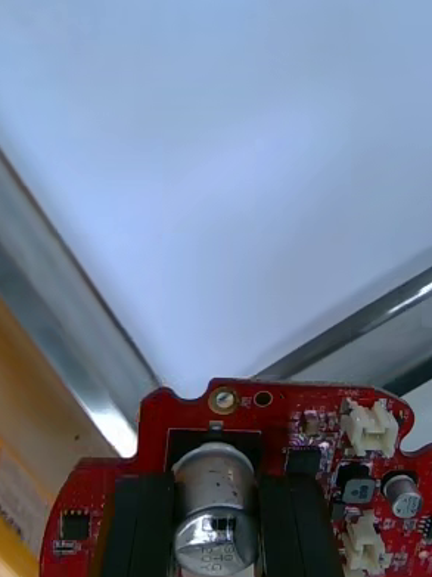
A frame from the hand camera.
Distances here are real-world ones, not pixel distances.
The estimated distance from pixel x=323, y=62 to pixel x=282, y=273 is 3.2 inches.
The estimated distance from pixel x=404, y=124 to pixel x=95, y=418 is 6.2 inches.
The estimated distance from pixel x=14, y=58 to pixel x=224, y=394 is 5.2 inches.
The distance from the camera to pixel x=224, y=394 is 4.7 inches.
